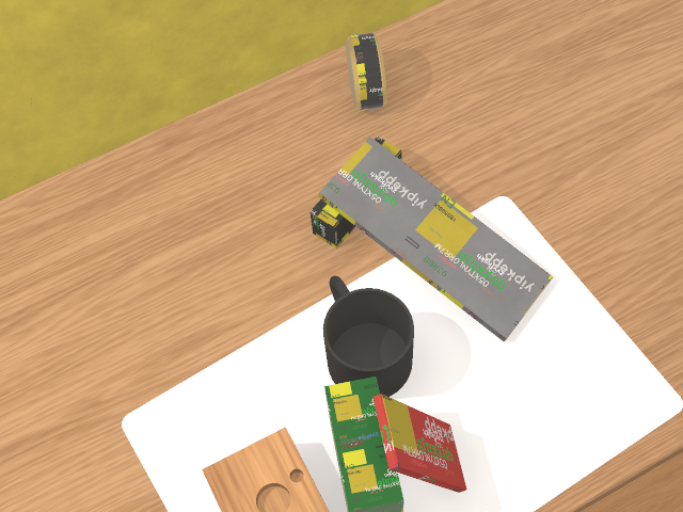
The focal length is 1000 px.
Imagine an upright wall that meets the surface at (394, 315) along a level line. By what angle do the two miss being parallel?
Around 0 degrees

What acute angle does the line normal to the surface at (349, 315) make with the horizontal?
Around 0 degrees

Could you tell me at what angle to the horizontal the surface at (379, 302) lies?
Around 90 degrees

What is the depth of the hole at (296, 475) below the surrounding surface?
Around 1.0 centimeters

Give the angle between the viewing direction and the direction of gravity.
Around 29 degrees

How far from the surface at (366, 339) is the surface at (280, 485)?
Around 18.4 centimeters

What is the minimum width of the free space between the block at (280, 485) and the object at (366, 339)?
Around 7.3 centimeters

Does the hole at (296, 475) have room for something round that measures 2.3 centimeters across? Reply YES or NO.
NO

